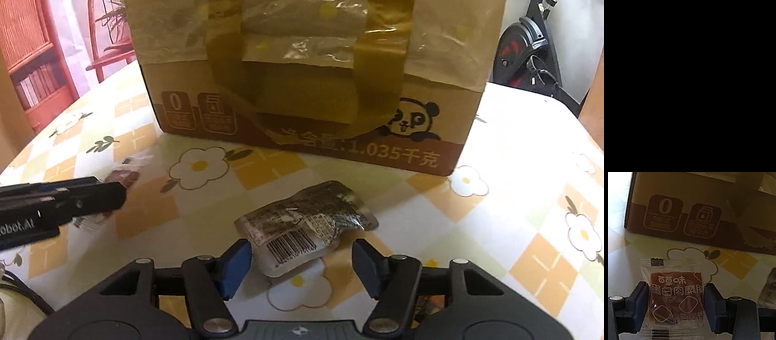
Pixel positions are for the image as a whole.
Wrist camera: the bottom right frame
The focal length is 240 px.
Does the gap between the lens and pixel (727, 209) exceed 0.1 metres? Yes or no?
Yes.

